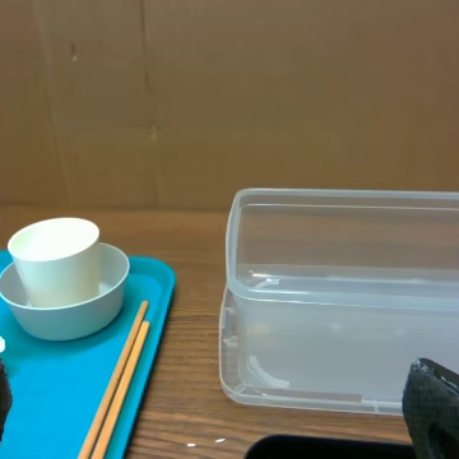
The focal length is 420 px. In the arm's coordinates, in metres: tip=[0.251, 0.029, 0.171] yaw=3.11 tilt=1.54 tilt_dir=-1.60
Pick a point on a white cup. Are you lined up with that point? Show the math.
White cup: pixel (52, 247)
Going straight down, the gripper lands: below the image
Error right in the image ≈ -0.131 m
Error up in the image ≈ 0.234 m
Image right, in the arm's axes = (cos(yaw), sin(yaw)) = (cos(3.11), sin(3.11)) = (-1.000, 0.032)
Image up, in the arm's axes = (-sin(yaw), cos(yaw)) = (-0.032, -1.000)
Move = error right × image right + error up × image up = -0.131 × (-1.000, 0.032) + 0.234 × (-0.032, -1.000) = (0.124, -0.238) m
Goal = tip + move = (0.251, 0.029) + (0.124, -0.238) = (0.375, -0.209) m
Length of the move = √(0.124² + (-0.238)²) = 0.268 m
Lined up (within 0.02 m)? 0.268 ≥ 0.02, so no
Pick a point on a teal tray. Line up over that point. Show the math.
Teal tray: pixel (59, 371)
Going straight down, the gripper lands: below the image
Error right in the image ≈ -0.125 m
Error up in the image ≈ 0.181 m
Image right, in the arm's axes = (cos(yaw), sin(yaw)) = (cos(3.11), sin(3.11)) = (-1.000, 0.032)
Image up, in the arm's axes = (-sin(yaw), cos(yaw)) = (-0.032, -1.000)
Move = error right × image right + error up × image up = -0.125 × (-1.000, 0.032) + 0.181 × (-0.032, -1.000) = (0.119, -0.185) m
Goal = tip + move = (0.251, 0.029) + (0.119, -0.185) = (0.370, -0.156) m
Length of the move = √(0.119² + (-0.185)²) = 0.220 m
Lined up already (within 0.02 m)? 0.220 ≥ 0.02, so no
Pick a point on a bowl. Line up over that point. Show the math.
Bowl: pixel (73, 320)
Going straight down, the gripper lands: below the image
Error right in the image ≈ -0.116 m
Error up in the image ≈ 0.207 m
Image right, in the arm's axes = (cos(yaw), sin(yaw)) = (cos(3.11), sin(3.11)) = (-1.000, 0.032)
Image up, in the arm's axes = (-sin(yaw), cos(yaw)) = (-0.032, -1.000)
Move = error right × image right + error up × image up = -0.116 × (-1.000, 0.032) + 0.207 × (-0.032, -1.000) = (0.109, -0.211) m
Goal = tip + move = (0.251, 0.029) + (0.109, -0.211) = (0.360, -0.182) m
Length of the move = √(0.109² + (-0.211)²) = 0.237 m
Lined up already (within 0.02 m)? 0.237 ≥ 0.02, so no
